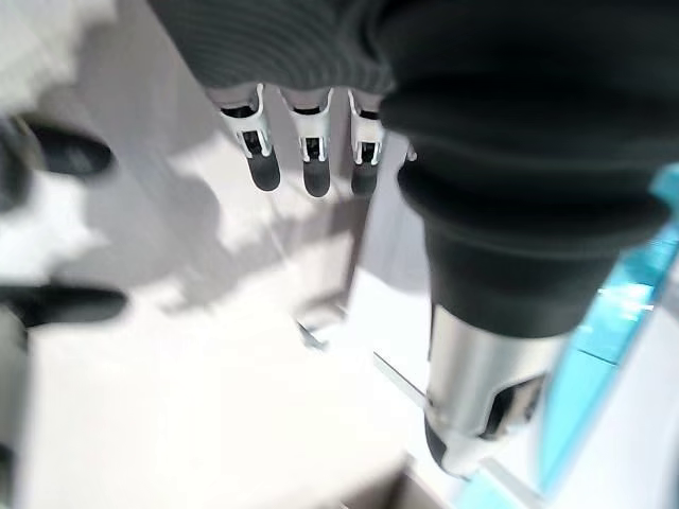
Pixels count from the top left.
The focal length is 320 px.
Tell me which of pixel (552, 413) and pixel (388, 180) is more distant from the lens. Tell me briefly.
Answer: The farther one is pixel (388, 180).
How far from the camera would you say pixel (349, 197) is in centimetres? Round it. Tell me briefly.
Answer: Close to 72 cm.
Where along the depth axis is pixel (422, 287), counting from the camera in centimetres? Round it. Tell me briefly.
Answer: Around 48 cm.
